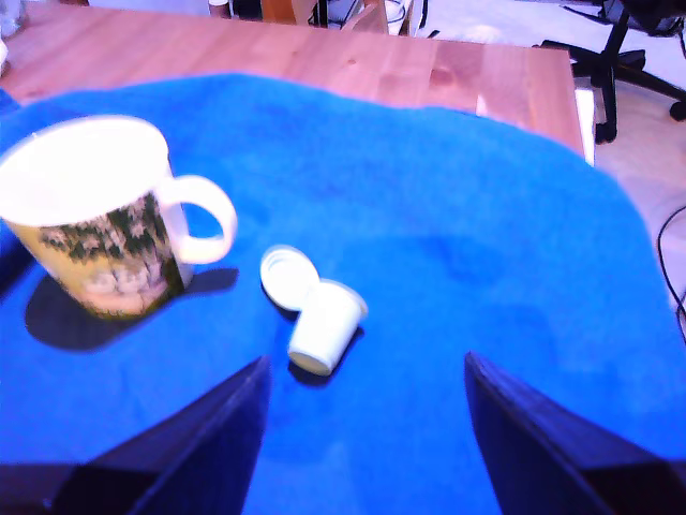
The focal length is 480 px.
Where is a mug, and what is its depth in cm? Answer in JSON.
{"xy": [91, 195], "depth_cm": 22.1}
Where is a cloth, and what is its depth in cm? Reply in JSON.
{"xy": [477, 235], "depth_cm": 29.3}
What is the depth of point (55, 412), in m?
0.228
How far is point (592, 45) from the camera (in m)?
2.074
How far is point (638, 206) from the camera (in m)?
1.408
